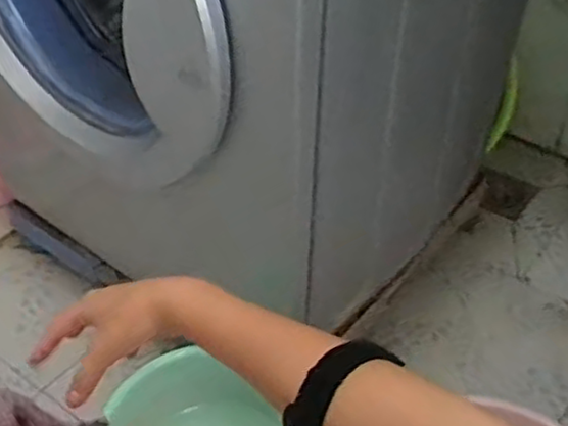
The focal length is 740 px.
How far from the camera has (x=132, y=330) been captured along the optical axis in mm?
496

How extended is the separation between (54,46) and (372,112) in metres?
0.391

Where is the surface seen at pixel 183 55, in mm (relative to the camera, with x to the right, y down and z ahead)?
(-89, -137, 650)

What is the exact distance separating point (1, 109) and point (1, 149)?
2.98 inches

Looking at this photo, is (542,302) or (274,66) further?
(542,302)

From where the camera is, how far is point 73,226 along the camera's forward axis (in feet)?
3.580

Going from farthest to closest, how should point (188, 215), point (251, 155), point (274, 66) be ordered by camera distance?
point (188, 215) > point (251, 155) > point (274, 66)

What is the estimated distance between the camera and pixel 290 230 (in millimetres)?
779

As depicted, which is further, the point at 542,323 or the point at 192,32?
the point at 542,323

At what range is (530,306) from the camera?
1.146 m

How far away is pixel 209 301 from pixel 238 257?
1.279ft

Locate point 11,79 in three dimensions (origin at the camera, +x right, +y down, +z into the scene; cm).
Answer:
(-32.2, -15.7, 87.4)

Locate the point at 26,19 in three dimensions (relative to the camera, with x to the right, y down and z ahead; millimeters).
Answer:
(-305, -227, 876)

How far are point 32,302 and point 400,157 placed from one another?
2.066 feet

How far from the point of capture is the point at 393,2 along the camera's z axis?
2.263 ft

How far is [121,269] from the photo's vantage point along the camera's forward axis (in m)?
1.083

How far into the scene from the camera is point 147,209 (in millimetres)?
906

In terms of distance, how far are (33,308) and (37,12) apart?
18.65 inches

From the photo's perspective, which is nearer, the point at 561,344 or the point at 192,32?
the point at 192,32

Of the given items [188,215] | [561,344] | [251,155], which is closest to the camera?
[251,155]

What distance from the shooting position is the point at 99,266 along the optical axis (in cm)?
110.4

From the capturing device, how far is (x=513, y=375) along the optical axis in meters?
1.031

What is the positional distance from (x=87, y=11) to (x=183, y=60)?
31.1cm
